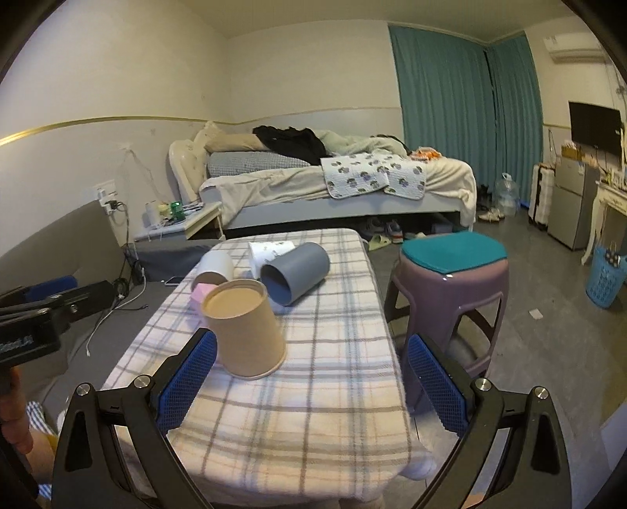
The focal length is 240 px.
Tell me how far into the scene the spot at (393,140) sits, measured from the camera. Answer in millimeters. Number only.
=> 1754
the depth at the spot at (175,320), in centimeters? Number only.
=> 35.7
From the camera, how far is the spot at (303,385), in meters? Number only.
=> 0.237
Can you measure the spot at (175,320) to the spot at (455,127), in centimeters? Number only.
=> 361.8
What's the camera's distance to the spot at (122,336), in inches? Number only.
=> 23.6
